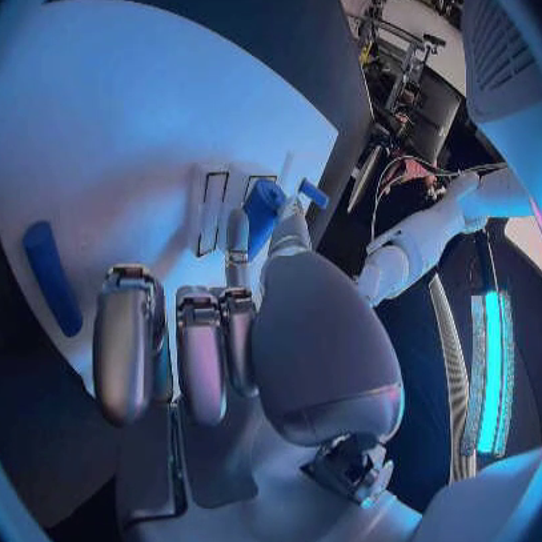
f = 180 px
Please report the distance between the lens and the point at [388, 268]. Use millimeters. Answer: About 305 millimeters from the camera.
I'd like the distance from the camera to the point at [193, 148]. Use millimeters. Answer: The depth is 94 millimeters.
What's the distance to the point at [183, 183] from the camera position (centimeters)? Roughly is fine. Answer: It's 10 centimeters away.
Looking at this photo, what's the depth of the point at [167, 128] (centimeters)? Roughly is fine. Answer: I'd estimate 7 centimeters.
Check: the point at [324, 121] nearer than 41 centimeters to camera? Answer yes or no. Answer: yes
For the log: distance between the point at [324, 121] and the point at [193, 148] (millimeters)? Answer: Somewhere around 203 millimeters.
